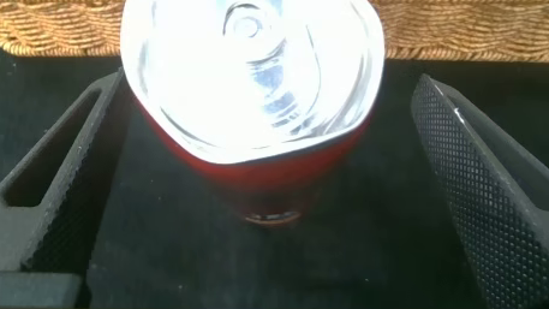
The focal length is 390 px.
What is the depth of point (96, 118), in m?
0.103
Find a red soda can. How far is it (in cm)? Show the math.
Position in the image: (251, 101)
Opposite edges: (125, 71), (380, 20)
Size in pixels = sqrt((380 - 125)^2 + (71 - 20)^2) = 260 px
Physical size: about 5.5 cm
Depth = focal length * physical size / size in pixels = 390 * 5.5 / 260 = 8.2 cm
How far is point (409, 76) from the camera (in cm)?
22.9
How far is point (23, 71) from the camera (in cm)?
25.1
